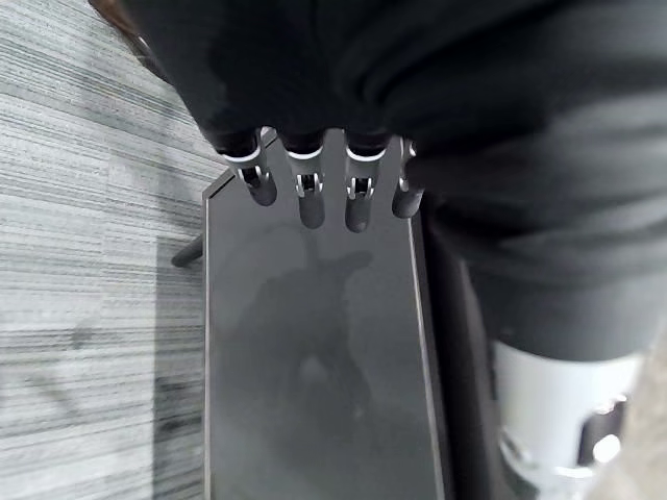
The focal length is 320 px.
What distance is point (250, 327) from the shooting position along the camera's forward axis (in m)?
0.401

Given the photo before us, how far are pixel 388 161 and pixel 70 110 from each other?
0.626 m

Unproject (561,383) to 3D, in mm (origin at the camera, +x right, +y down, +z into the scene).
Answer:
(41, 21, 60)

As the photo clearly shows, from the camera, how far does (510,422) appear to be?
7.2 cm

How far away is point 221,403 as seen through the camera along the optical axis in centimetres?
44.2

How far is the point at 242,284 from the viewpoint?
0.426 metres

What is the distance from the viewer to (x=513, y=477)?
0.083m

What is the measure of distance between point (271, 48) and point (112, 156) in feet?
2.303

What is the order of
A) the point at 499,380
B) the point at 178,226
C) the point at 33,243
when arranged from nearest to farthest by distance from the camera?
the point at 499,380 < the point at 33,243 < the point at 178,226

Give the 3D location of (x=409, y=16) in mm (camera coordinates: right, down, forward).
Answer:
(10, -35, 45)

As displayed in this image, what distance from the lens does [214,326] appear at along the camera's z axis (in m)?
0.480

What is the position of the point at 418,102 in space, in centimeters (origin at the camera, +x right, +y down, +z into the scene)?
(1.3, -2.8, 5.5)

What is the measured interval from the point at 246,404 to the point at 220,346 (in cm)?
10.2

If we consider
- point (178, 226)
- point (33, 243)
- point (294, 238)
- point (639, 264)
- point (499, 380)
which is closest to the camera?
point (639, 264)

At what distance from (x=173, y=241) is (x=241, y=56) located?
0.673m

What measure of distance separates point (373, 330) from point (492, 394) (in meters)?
0.096

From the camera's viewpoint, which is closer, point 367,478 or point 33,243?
point 367,478

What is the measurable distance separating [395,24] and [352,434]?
28.1 centimetres

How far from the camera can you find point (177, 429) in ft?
2.032

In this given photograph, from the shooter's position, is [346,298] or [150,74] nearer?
[346,298]

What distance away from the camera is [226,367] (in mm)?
439

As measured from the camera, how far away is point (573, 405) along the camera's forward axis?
61mm
